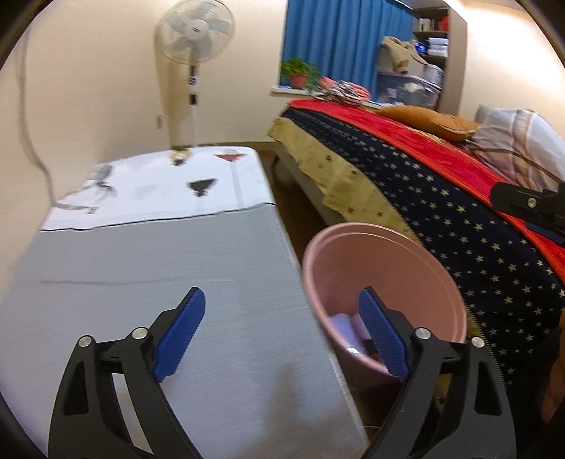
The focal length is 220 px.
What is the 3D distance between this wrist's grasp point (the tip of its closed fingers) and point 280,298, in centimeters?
8.7

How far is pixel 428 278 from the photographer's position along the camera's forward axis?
30.1 centimetres

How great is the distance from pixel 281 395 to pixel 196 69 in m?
1.453

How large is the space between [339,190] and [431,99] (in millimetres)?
2267

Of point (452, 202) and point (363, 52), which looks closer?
point (452, 202)

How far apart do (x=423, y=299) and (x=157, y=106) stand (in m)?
1.456

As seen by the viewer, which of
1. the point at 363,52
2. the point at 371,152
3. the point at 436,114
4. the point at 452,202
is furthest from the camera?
the point at 363,52

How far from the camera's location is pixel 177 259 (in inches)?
9.57

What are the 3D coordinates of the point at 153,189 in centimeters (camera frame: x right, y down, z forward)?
(-26.0, -8.3, 37.7)

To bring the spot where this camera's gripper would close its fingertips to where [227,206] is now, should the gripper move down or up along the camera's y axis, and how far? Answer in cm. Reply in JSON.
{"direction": "up", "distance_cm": 7.4}

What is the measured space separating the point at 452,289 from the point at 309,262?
0.781 ft

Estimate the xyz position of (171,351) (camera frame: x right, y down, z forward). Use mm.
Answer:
(-43, 46, 67)

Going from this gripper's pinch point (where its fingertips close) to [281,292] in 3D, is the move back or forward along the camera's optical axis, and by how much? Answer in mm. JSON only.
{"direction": "forward", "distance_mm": 86}

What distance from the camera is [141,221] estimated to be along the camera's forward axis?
294mm

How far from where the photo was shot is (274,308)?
20.1 cm

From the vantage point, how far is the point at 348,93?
2.758ft

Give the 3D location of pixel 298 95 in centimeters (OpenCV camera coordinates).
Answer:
(12.1, -103.8, 143.7)

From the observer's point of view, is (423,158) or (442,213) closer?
(442,213)

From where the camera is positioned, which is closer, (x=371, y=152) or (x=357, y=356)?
(x=357, y=356)

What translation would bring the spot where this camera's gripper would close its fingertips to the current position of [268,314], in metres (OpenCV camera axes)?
(-0.013, 0.044, 0.066)

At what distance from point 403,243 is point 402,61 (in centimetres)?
232.4

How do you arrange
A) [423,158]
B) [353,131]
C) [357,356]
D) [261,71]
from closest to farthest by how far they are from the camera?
[357,356] → [423,158] → [353,131] → [261,71]

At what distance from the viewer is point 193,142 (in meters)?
1.254

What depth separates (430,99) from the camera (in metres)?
1.636

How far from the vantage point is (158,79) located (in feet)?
2.915

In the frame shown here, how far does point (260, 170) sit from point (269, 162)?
104.6cm

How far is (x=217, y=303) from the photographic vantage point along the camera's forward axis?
0.664 ft
